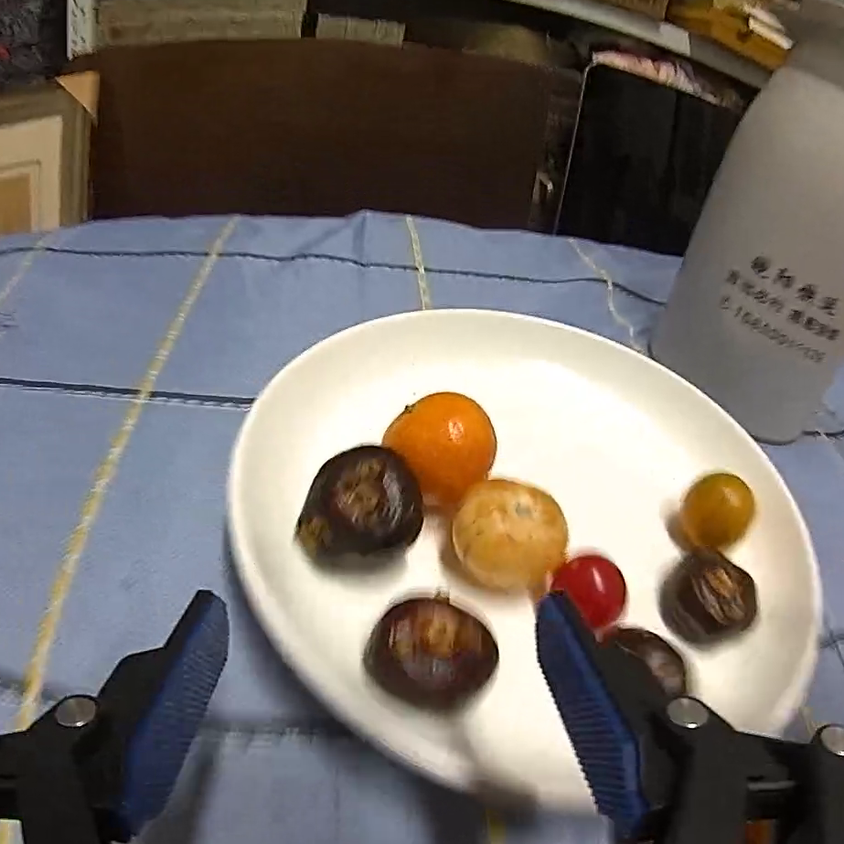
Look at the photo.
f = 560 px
From the camera, how far is the dark brown fruit at (432, 652)? Reply in plain English. -> Measured from the camera, the dark brown fruit at (432, 652) is 6.3 inches away.
check: width of the big orange at (442, 433) < 0.91 inches? -> no
Range to the big orange at (442, 433)? Reply in plain English. -> The z-distance from the camera to the big orange at (442, 433) is 8.1 inches.
